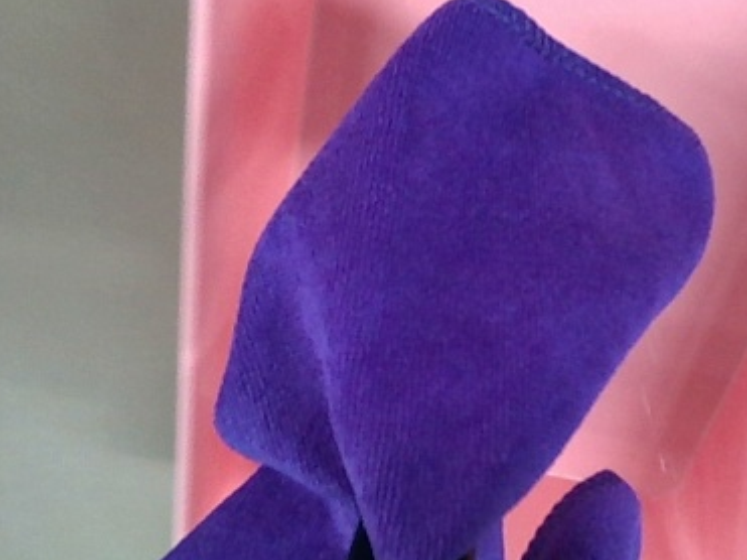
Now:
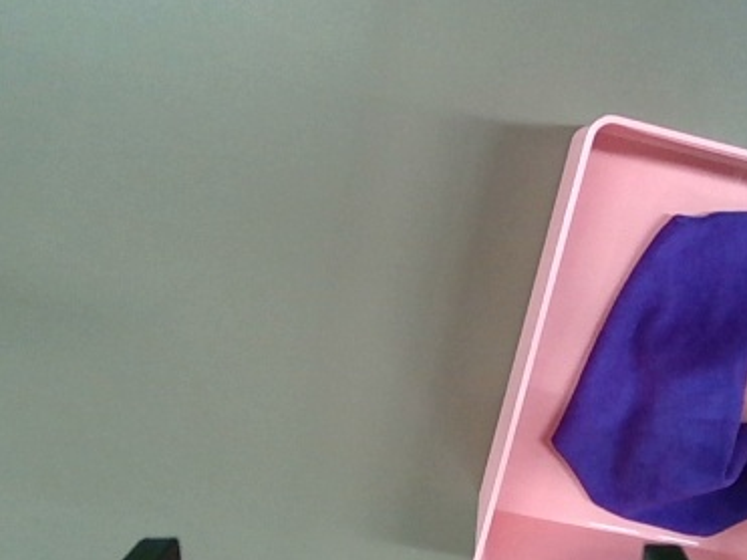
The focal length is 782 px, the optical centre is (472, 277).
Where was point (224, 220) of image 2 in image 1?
out of view
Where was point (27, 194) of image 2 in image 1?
out of view
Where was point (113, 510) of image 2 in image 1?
out of view
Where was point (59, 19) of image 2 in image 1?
out of view
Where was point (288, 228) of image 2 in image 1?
out of view
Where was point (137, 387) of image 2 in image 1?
out of view
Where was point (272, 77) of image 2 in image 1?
out of view
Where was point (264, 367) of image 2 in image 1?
out of view
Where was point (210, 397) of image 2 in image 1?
out of view
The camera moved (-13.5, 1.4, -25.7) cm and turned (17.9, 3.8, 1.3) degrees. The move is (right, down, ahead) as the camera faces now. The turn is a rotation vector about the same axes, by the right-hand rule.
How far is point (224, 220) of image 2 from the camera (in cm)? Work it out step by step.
In image 1: out of view, so can't triangulate
Depth by eye ~ 54.7 cm
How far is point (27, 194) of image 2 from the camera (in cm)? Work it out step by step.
In image 1: out of view, so can't triangulate
Depth by eye ~ 53.9 cm
